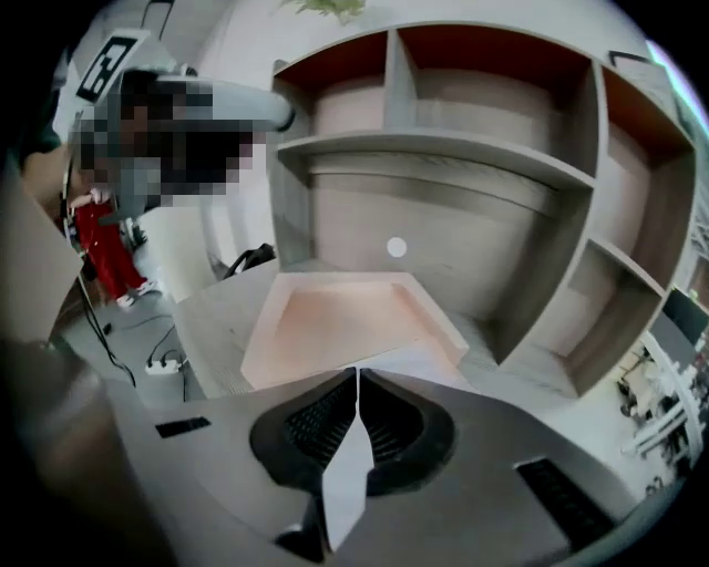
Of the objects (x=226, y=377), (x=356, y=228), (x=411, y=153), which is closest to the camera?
(x=226, y=377)

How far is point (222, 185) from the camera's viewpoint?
2.575ft

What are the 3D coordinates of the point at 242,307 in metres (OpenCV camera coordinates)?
(-0.264, 0.052, 0.334)

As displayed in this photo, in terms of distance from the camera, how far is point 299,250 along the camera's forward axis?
0.555 metres

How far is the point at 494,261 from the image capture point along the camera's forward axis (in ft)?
1.029

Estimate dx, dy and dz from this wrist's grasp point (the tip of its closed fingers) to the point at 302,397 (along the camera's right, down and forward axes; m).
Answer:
(-0.018, -0.001, -0.040)

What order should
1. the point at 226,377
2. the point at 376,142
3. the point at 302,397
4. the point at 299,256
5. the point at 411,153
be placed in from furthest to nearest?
the point at 299,256 → the point at 411,153 → the point at 376,142 → the point at 226,377 → the point at 302,397

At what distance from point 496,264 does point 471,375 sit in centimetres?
24.5

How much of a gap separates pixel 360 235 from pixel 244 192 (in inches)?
27.26

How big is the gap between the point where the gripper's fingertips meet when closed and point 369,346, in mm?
193

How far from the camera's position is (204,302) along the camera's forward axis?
32.1 cm

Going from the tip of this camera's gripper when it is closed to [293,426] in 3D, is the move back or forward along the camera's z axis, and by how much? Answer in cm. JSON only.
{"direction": "back", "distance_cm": 5.8}

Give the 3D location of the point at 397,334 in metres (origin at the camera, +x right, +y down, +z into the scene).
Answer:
(0.076, 0.099, 0.316)

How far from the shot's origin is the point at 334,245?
0.537m

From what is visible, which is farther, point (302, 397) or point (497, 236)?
point (497, 236)

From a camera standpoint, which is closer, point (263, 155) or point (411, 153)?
point (411, 153)

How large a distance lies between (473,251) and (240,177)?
40.16 inches

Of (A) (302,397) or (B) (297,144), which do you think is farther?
(B) (297,144)

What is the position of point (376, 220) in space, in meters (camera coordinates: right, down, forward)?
(0.047, -0.168, 0.426)

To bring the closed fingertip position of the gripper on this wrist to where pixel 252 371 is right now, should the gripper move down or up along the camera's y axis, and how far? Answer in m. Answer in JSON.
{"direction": "down", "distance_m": 0.051}

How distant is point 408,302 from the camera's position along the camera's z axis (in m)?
0.365

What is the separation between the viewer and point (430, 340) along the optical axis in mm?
302

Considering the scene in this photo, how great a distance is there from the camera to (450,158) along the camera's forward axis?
260 mm

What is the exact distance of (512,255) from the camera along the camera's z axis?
286 mm

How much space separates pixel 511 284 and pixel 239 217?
1.184 metres

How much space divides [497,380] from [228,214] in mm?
1384

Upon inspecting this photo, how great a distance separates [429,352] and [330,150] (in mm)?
496
